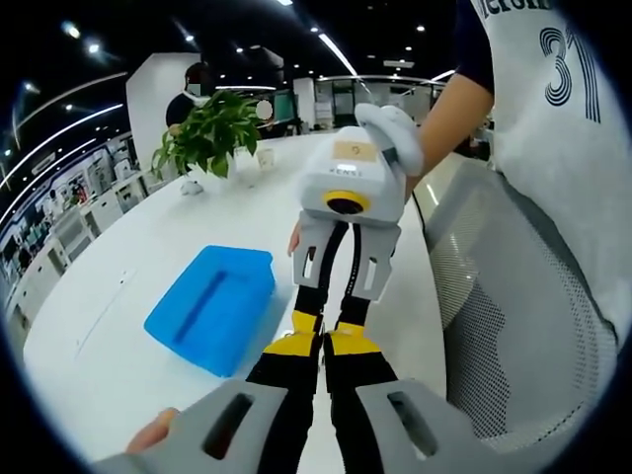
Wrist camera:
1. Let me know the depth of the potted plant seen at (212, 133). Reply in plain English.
Depth: 0.450 meters.
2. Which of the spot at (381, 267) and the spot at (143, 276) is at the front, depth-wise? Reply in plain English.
The spot at (381, 267) sits closer.
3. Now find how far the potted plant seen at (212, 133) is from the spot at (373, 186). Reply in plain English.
About 0.526 meters apart.
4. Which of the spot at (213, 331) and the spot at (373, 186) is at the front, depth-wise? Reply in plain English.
The spot at (373, 186), it seems.
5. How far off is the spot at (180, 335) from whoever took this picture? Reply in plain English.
Somewhere near 0.213 meters.
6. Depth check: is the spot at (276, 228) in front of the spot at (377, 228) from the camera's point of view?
nope
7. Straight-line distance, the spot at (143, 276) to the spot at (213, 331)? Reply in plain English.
0.256 meters
